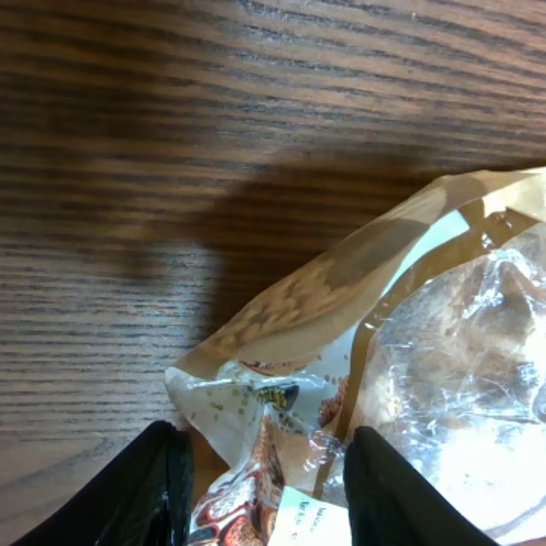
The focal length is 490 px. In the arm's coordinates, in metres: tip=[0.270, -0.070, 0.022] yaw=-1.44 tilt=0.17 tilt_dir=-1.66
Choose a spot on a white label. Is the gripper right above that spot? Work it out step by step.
White label: pixel (307, 522)
Spot straight below the gripper: (259, 448)
Gap right in the image ≈ 0.009 m
Gap up in the image ≈ -0.010 m
Image right, in the arm's axes = (cos(yaw), sin(yaw)) = (cos(-1.44), sin(-1.44)) = (0.130, -0.991)
Image up, in the arm's axes = (-sin(yaw), cos(yaw)) = (0.991, 0.130)
Move = gap right · image right + gap up · image up = 0.009 · (0.130, -0.991) + (-0.010) · (0.991, 0.130) = (-0.009, -0.010) m
Target = tip + move = (0.270, -0.070) + (-0.009, -0.010) = (0.261, -0.080) m
Length of the move = √((-0.009)² + (-0.010)²) = 0.013 m
Lined up (within 0.02 m)? 0.013 < 0.02, so yes
